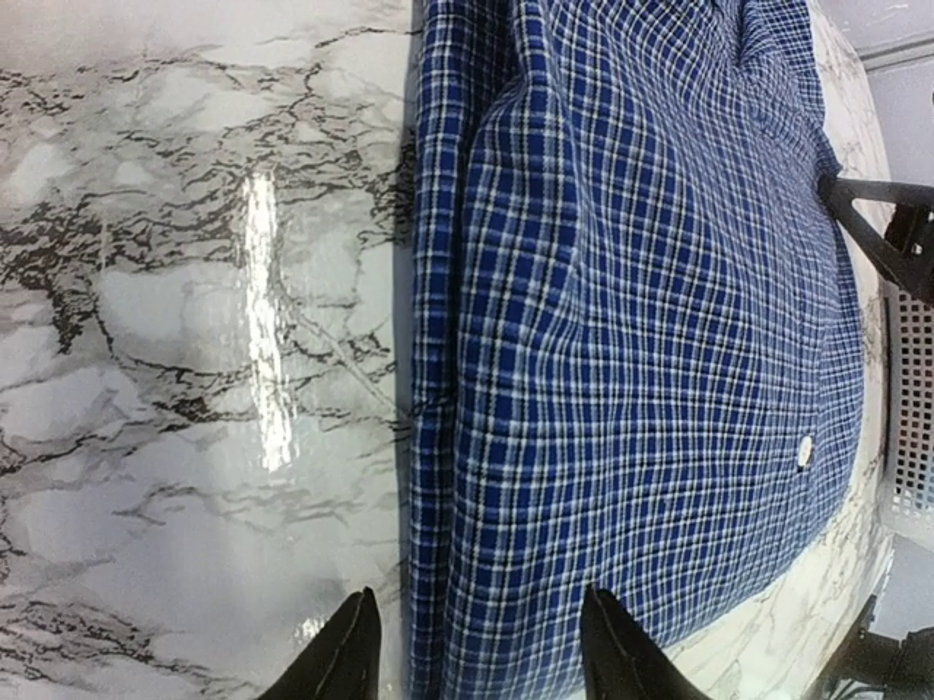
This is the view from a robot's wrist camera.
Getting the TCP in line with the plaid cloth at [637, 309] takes 43 mm right and 45 mm up.
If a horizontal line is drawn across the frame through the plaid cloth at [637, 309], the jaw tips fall below it.
